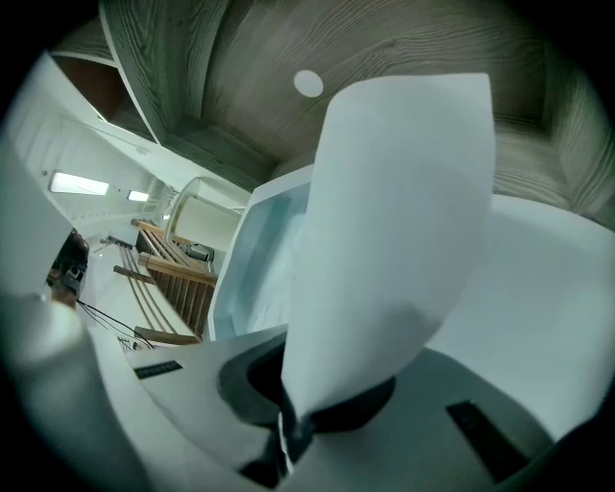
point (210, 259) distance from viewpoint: 298.9 cm
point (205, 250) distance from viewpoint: 303.1 cm
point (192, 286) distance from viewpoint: 221.5 cm
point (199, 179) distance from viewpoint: 105.3 cm
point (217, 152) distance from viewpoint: 33.7 cm
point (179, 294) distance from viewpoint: 232.9 cm
